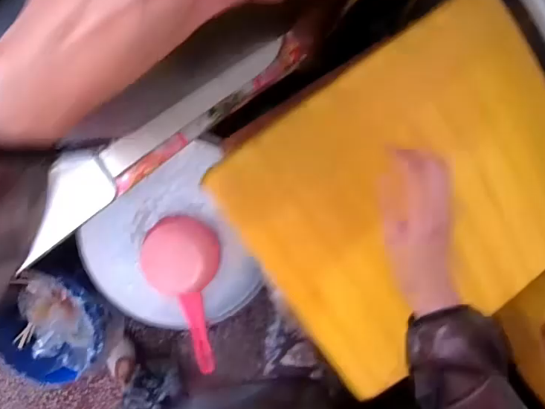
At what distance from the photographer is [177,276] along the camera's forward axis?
0.83 meters

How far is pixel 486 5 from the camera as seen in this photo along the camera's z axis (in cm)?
48.2

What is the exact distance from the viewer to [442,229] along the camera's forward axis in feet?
1.33

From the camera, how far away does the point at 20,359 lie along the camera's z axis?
0.95 m

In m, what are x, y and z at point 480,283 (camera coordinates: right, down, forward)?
(0.274, 0.101, 0.546)

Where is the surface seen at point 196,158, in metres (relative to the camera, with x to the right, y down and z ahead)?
(-0.143, -0.087, 0.852)

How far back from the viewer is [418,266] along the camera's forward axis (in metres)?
0.41

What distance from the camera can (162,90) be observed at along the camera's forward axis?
62.5cm

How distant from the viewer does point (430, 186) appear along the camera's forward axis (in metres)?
0.40

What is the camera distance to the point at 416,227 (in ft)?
1.31

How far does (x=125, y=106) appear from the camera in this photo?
0.61m
